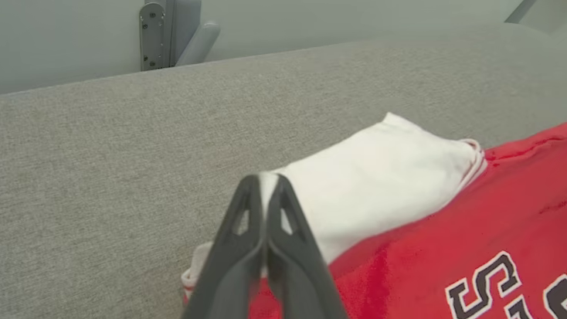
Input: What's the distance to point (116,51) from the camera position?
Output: About 0.545m from the camera.
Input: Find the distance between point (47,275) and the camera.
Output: Point (47,275) sits about 0.171m away.
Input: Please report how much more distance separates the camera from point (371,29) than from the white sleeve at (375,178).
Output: Around 0.679m, I think.
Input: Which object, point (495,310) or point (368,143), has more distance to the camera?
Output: Point (495,310) is deeper.
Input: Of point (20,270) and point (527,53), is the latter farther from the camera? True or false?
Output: true
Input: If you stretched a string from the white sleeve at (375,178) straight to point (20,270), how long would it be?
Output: It's about 0.170m.
